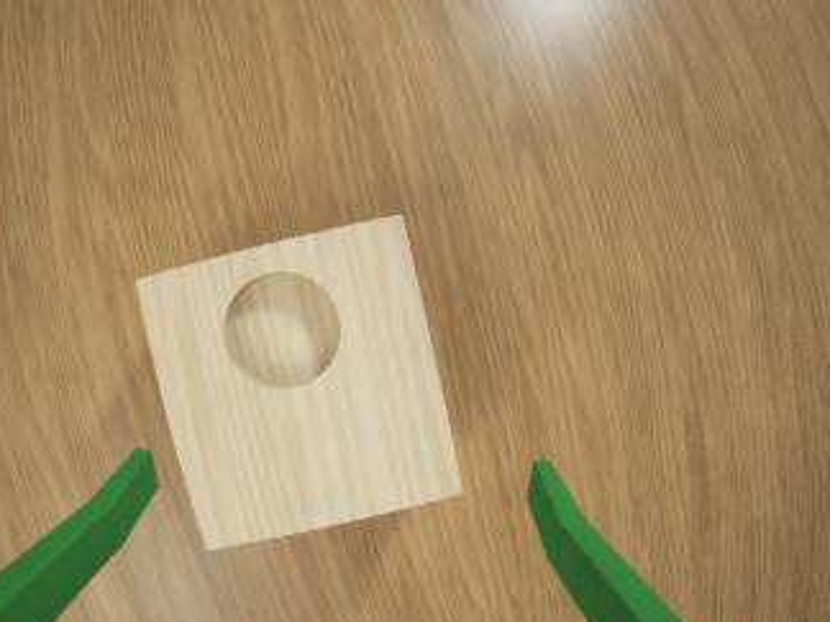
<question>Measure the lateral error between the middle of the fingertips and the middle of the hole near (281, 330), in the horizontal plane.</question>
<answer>around 1.6 inches</answer>
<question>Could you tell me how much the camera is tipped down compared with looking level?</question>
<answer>around 82°</answer>
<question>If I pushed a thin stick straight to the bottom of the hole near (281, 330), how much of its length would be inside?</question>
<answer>around 0.4 inches</answer>
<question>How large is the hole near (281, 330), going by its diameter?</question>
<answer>around 1.8 inches</answer>
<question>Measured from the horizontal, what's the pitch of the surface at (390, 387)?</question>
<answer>around 0°</answer>
